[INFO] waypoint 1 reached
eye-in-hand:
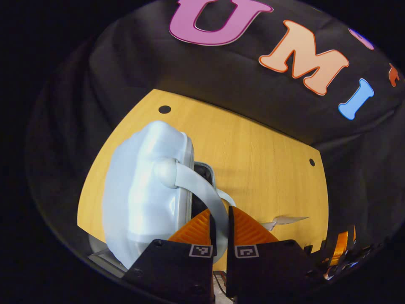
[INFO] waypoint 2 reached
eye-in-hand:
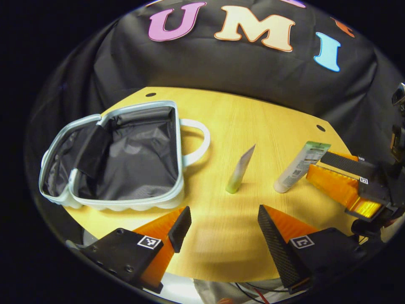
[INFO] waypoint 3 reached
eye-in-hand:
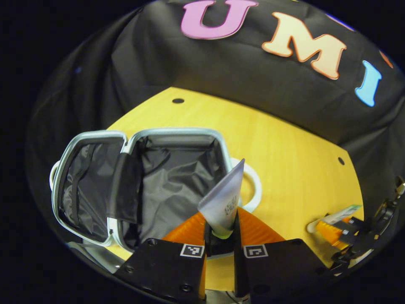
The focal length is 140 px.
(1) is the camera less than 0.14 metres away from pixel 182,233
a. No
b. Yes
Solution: b
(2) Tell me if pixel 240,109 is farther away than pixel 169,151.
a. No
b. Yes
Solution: b
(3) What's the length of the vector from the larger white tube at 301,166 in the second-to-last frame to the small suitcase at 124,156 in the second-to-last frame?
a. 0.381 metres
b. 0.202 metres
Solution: a
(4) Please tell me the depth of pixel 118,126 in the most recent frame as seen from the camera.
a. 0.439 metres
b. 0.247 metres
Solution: a
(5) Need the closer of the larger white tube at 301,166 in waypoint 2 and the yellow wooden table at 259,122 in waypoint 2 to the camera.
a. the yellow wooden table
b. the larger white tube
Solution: b
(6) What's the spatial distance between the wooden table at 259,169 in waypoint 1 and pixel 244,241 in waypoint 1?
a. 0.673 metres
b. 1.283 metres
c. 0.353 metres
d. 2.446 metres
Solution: c
